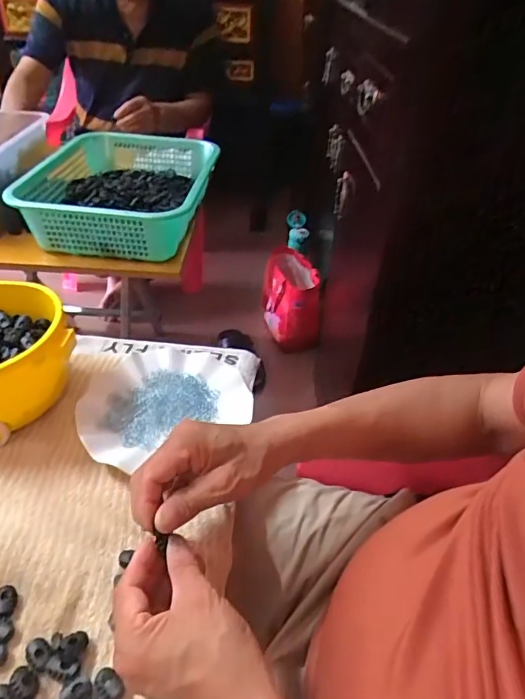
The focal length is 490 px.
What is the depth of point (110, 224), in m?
0.88
